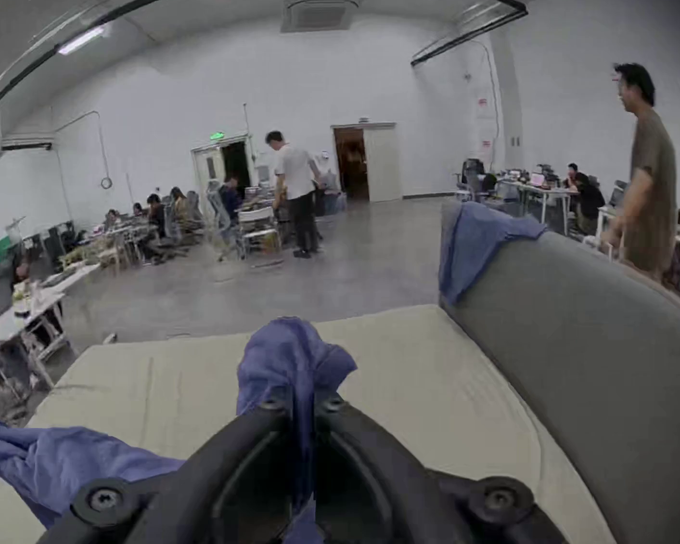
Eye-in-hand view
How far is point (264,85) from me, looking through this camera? about 551 cm
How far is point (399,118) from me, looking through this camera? about 640 cm
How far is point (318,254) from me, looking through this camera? about 371 cm
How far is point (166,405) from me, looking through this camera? about 78 cm
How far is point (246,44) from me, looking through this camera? about 496 cm
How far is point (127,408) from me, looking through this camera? about 74 cm
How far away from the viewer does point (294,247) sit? about 415 cm
